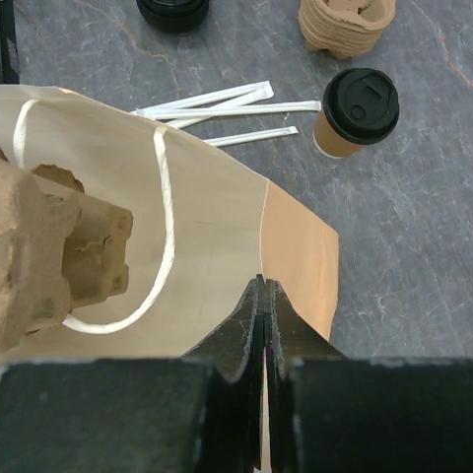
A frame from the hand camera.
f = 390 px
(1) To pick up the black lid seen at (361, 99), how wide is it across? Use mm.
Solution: 83 mm
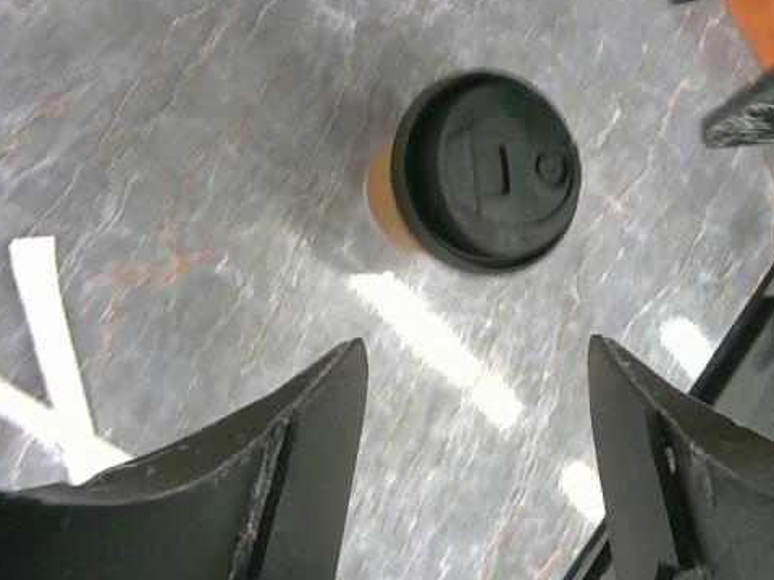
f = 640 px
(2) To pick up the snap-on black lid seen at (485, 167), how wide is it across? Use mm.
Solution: 82 mm
